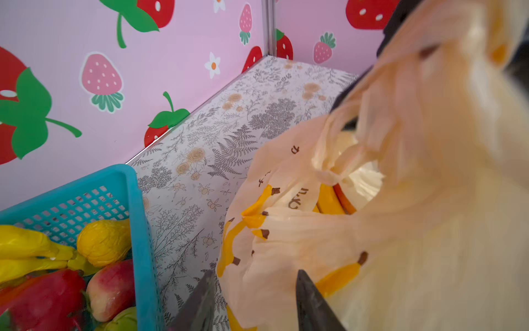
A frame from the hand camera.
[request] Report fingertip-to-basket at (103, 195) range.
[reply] 11.6 in
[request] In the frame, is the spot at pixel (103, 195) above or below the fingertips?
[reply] above
